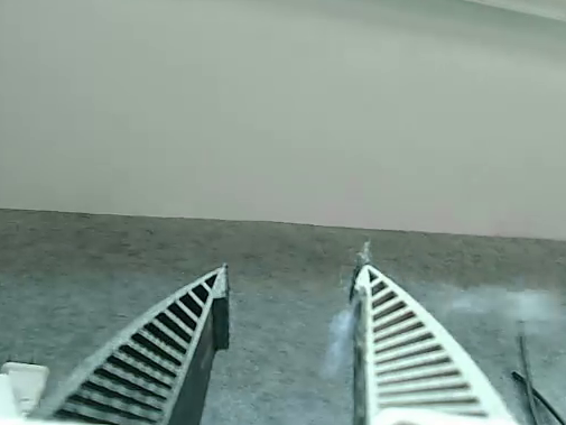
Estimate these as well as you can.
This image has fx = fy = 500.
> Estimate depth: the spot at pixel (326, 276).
45.1 centimeters.
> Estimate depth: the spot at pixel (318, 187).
51.6 centimeters.
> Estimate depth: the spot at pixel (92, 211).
46.4 centimeters.
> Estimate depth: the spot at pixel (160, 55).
41.6 centimeters.
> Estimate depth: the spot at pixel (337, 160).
50.7 centimeters.
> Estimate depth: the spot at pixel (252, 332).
36.0 centimeters.
